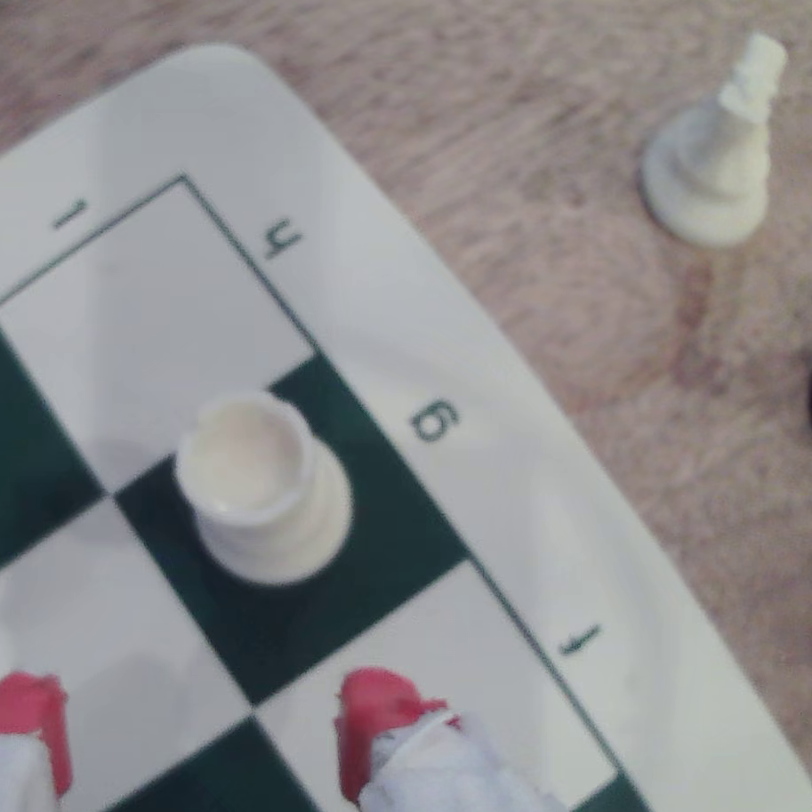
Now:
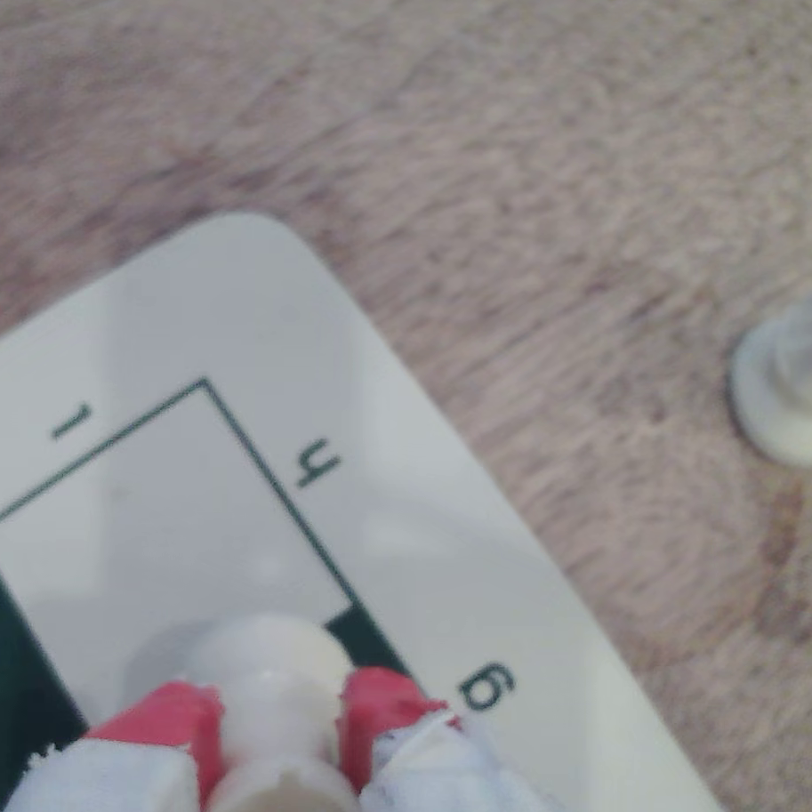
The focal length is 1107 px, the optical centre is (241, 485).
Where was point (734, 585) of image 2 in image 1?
[651, 342]
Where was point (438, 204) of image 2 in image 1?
[383, 33]
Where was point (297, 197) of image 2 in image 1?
[261, 31]
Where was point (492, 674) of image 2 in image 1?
[439, 410]
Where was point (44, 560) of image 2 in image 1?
[49, 330]
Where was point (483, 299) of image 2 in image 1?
[422, 107]
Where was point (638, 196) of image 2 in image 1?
[558, 26]
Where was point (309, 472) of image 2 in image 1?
[275, 247]
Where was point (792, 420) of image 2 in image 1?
[697, 204]
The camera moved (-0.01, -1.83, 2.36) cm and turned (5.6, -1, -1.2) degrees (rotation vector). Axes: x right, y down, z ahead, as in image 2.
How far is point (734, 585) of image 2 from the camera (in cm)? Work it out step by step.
In image 1: (651, 342)
Lens distortion: too large to triangulate
Depth ≈ 13.2 cm
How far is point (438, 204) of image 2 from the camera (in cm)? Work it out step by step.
In image 1: (383, 33)
Lens distortion: too large to triangulate
Depth ≈ 15.7 cm
